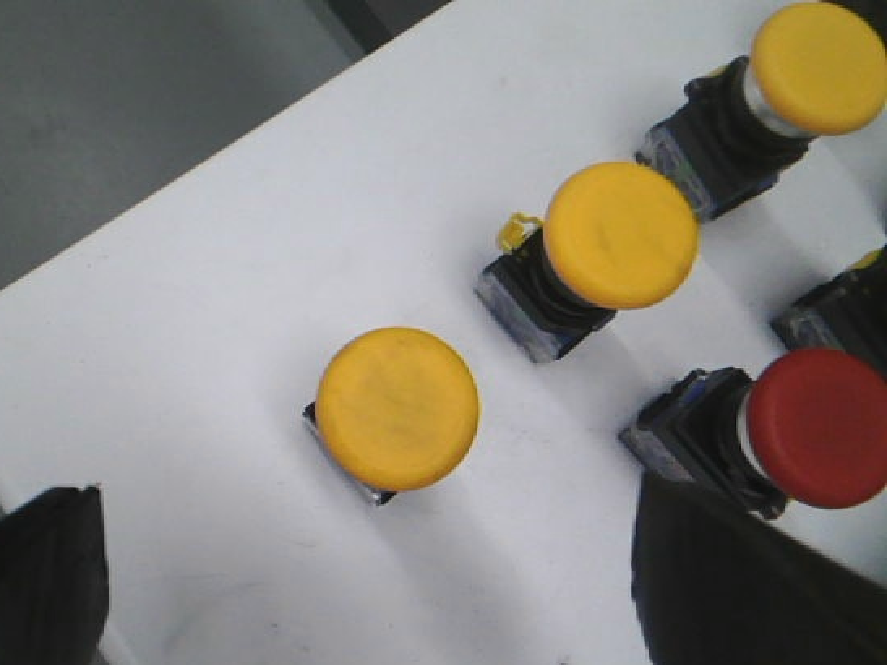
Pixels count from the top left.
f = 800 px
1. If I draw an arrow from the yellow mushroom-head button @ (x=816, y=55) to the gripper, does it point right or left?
left
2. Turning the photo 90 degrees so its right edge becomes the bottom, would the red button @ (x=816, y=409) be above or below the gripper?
below
